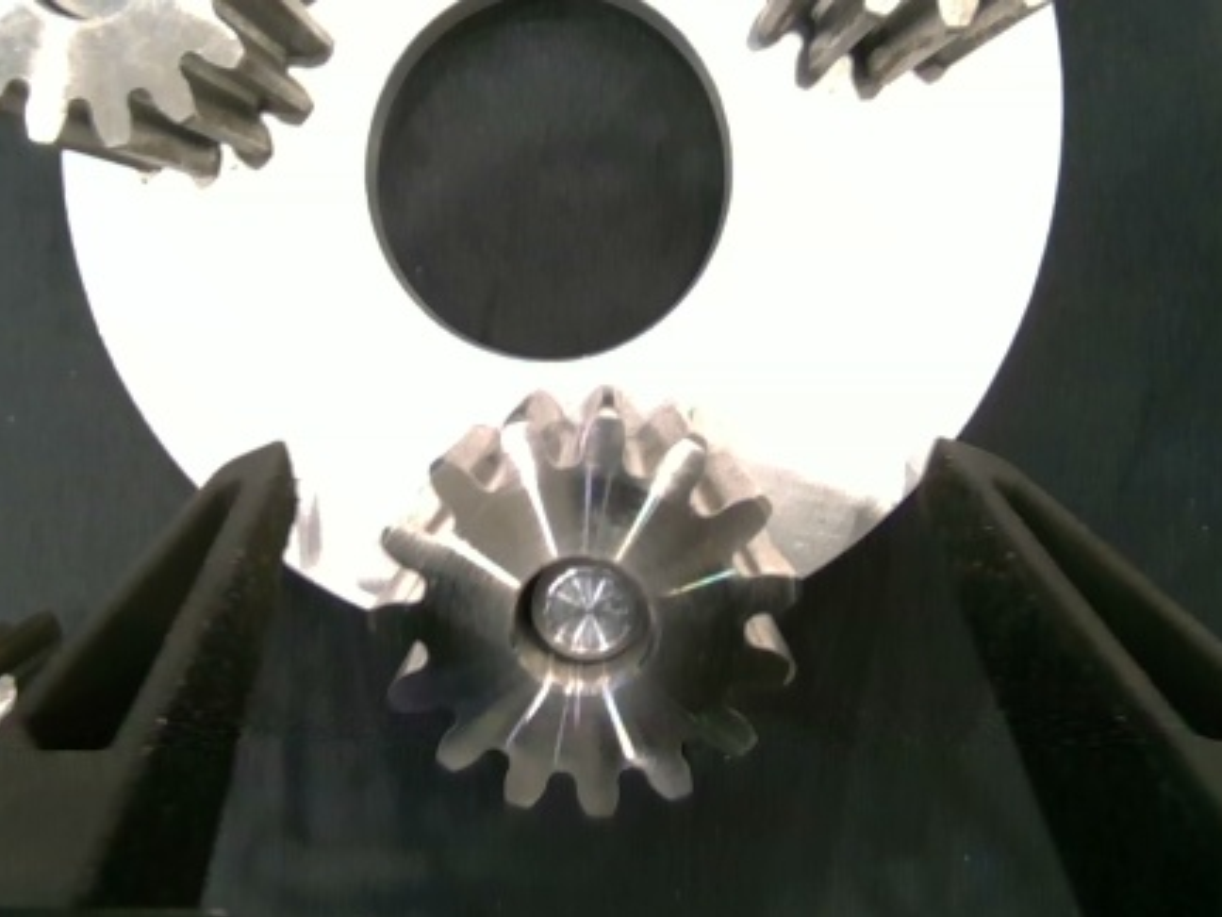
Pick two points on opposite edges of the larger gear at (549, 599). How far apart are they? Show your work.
Real size ~ 4.5 cm
Edges: (390, 589), (774, 614)
Size in the image = sqrt((774 - 390)**2 + (614 - 589)**2) = 385 px
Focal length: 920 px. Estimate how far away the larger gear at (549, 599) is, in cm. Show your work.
Distance = focal length * real size / size in the image = 920 * 4.5 / 385 = 10.8 cm
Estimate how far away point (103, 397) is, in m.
0.146
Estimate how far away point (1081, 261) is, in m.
0.132
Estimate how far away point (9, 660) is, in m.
0.142
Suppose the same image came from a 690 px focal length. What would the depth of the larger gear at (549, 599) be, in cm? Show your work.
Distance = focal length * real size / size in the image = 690 * 4.5 / 385 = 8.1 cm
